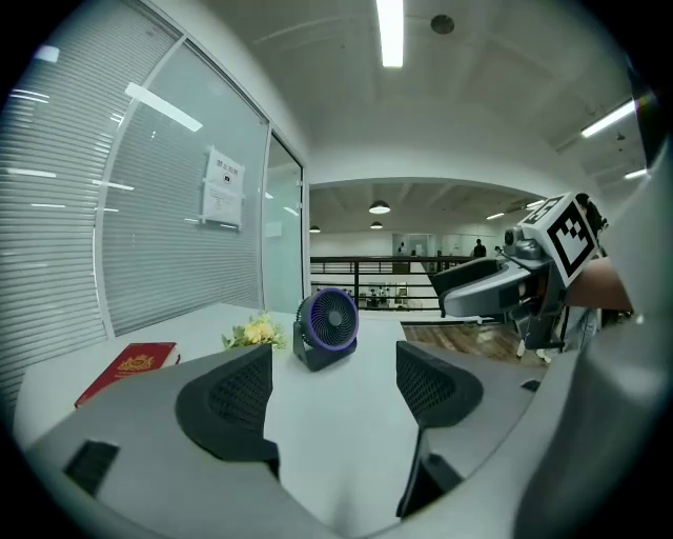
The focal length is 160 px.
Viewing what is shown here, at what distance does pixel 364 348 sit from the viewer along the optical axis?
44.5cm

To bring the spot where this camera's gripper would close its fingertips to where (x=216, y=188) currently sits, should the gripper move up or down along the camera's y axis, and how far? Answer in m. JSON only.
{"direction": "up", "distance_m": 0.559}

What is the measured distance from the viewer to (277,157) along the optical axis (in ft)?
5.062

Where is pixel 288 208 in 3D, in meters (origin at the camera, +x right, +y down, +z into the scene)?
(-0.614, -0.768, 1.910)

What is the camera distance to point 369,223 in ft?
12.454

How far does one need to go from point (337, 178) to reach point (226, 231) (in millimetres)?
1908

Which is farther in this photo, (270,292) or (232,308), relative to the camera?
(270,292)

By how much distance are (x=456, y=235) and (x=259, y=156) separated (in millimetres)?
4269

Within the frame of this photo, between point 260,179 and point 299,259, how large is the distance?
3.947ft

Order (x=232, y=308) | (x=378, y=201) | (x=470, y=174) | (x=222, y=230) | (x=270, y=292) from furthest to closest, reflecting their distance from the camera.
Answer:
(x=378, y=201) → (x=470, y=174) → (x=270, y=292) → (x=222, y=230) → (x=232, y=308)

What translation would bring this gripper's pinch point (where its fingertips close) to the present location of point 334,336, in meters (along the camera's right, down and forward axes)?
(-0.013, 0.114, 0.266)

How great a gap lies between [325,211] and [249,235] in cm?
317.0

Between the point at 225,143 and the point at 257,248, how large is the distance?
0.846 metres

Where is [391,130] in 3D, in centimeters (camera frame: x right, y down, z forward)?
(88.7, -225.1, 200.8)

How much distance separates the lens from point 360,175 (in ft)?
7.169

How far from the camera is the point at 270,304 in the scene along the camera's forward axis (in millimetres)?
1521

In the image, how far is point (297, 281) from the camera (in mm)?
2170

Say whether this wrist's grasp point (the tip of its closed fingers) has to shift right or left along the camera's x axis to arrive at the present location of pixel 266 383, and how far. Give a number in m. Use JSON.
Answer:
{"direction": "left", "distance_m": 0.047}

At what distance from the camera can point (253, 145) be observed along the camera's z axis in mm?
1078

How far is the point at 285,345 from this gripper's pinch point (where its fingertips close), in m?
0.426

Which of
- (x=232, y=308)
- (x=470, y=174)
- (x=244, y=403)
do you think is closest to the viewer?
(x=244, y=403)

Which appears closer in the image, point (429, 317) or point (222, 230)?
point (222, 230)

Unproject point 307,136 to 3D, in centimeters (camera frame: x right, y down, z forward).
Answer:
(-48.5, -220.5, 216.4)

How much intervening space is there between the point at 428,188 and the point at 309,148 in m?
2.725

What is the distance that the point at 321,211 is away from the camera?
160.16 inches

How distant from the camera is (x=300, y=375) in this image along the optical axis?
1.089 ft

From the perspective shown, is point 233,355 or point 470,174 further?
point 470,174
